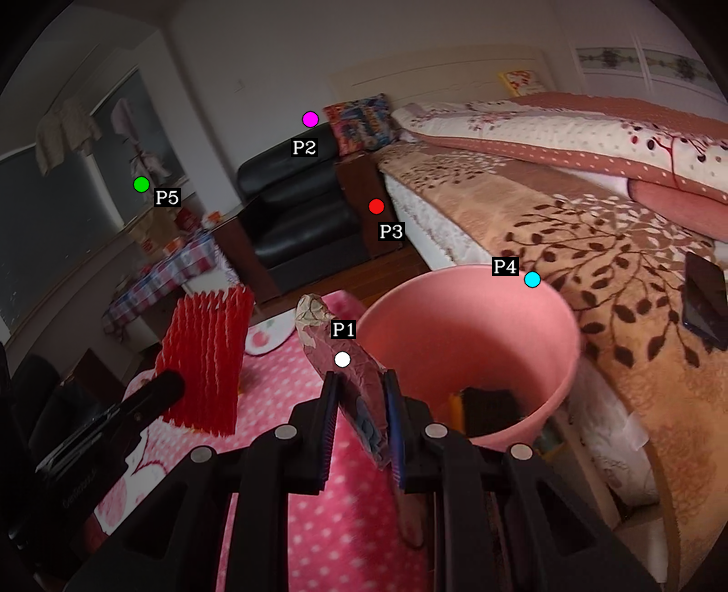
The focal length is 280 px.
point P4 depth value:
26 cm
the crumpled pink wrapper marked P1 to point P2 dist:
199 cm
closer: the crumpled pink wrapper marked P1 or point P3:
the crumpled pink wrapper marked P1
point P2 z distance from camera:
157 cm
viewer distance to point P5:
143 cm
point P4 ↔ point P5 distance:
231 cm
